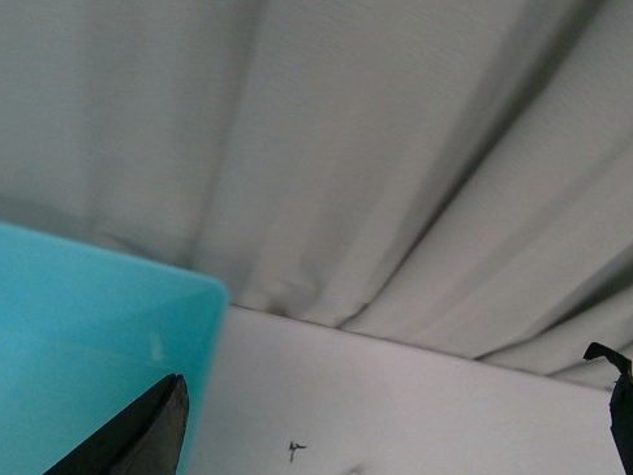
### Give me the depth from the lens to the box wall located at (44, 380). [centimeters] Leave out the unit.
34.0

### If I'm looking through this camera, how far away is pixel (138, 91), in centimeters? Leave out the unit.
27.7

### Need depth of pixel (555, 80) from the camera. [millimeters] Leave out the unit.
245

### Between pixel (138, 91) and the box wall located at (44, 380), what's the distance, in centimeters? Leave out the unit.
19.9

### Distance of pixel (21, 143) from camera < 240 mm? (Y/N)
N

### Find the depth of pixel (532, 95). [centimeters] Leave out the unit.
26.1

